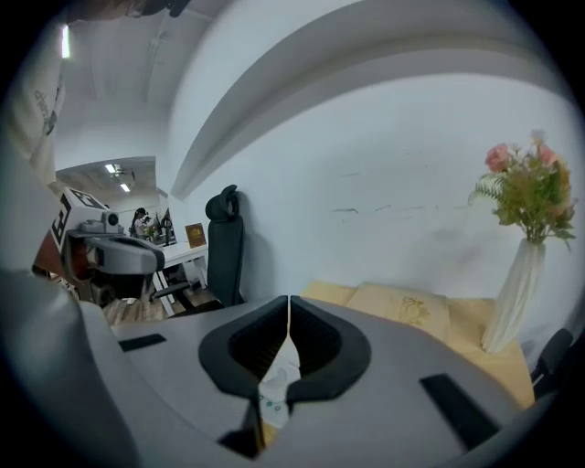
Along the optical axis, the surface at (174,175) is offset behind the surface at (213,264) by forty-two centimetres.
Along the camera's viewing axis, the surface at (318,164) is forty centimetres out.
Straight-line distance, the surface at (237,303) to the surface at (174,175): one hundred fifty-three centimetres.
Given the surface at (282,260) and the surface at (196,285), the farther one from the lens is the surface at (196,285).
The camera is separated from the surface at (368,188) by thirty-three centimetres.
